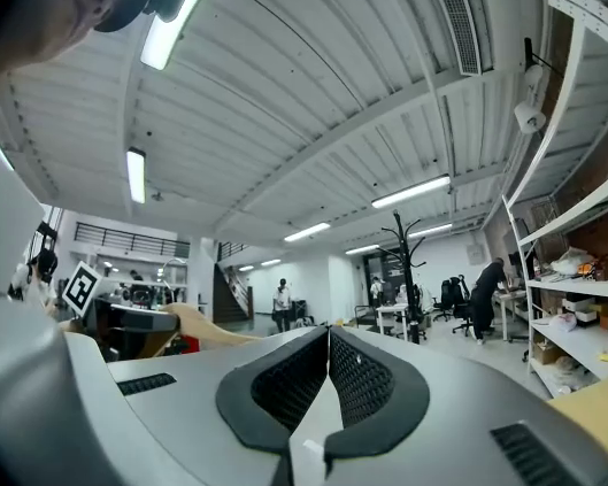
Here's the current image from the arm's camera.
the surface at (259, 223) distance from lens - 4.18 m.
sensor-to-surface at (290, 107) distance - 1.44 m.
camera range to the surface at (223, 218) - 3.75 m.
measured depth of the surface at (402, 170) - 2.30 m.
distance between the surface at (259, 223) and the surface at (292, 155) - 2.36 m.
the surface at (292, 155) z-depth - 2.11 m.
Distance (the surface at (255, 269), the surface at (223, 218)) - 3.59 m.
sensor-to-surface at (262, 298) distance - 6.60 m.
